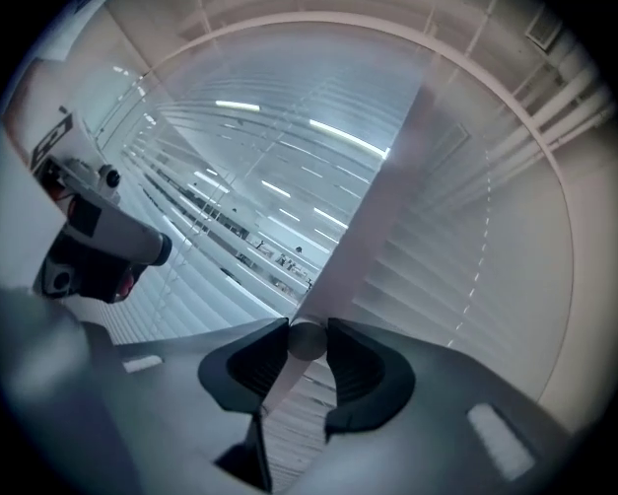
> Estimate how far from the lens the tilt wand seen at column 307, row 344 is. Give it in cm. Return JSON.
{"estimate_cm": 10.0}
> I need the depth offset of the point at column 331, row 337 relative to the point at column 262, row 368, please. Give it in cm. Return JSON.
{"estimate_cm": 2.5}
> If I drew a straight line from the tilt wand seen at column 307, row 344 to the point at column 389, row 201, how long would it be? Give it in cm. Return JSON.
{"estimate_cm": 13.2}
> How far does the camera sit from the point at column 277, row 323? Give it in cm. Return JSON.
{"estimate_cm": 9.6}
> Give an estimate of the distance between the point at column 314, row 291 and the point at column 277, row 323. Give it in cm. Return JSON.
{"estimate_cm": 3.5}
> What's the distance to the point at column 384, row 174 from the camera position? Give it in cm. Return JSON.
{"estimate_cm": 11.7}
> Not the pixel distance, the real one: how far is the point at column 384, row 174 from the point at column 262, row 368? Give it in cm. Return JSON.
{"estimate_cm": 17.3}
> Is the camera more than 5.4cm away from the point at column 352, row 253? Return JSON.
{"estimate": true}
